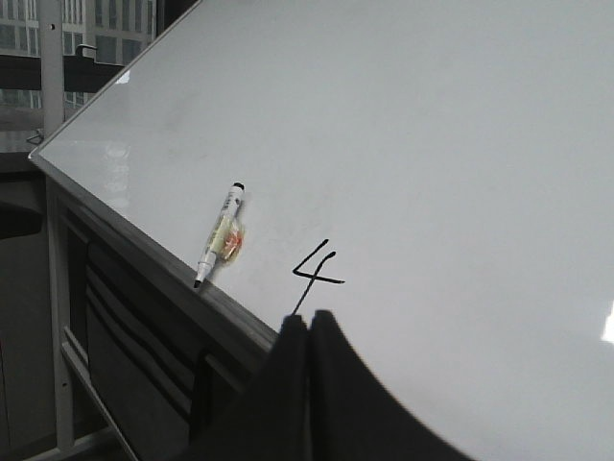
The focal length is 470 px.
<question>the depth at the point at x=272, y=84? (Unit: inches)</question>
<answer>From the viewpoint of this photo, the point at x=272, y=84 is 25.8in away.</answer>
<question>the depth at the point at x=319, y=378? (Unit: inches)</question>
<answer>From the viewpoint of this photo, the point at x=319, y=378 is 3.4in away.</answer>
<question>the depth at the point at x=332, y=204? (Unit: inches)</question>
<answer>From the viewpoint of this photo, the point at x=332, y=204 is 18.6in away.</answer>
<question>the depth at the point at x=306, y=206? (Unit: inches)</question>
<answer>From the viewpoint of this photo, the point at x=306, y=206 is 19.2in away.</answer>
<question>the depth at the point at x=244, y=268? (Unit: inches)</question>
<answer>From the viewpoint of this photo, the point at x=244, y=268 is 18.6in away.</answer>
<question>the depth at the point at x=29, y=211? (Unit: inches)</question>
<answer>From the viewpoint of this photo, the point at x=29, y=211 is 18.3in away.</answer>
